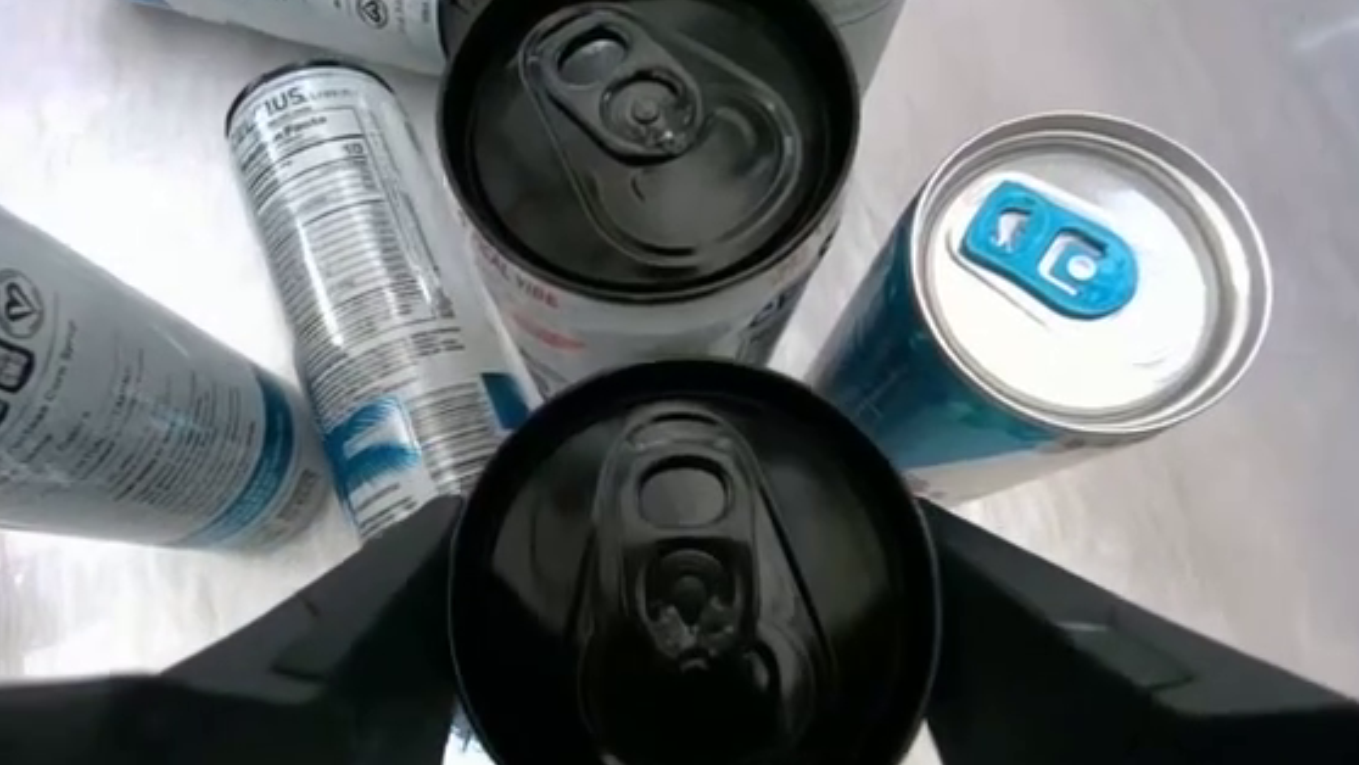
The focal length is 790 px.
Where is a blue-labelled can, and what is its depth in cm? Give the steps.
Pixel: (1050, 327)
Edges: (923, 188), (1166, 431)
Span in the image = √((1166 - 923)² + (431 - 188)²) = 344 px
True span ≈ 4.9 cm
Distance from the camera = focal length · true span / span in the image = 790 · 4.9 / 344 = 11.3 cm
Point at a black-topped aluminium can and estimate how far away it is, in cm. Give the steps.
Pixel: (651, 108)
Edges: (451, 182), (841, 182)
Span in the image = 841 - 451 = 390 px
True span ≈ 5.0 cm
Distance from the camera = focal length · true span / span in the image = 790 · 5.0 / 390 = 10.1 cm
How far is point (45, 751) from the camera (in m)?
0.035
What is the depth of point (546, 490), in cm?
9.3
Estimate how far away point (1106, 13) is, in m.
0.281
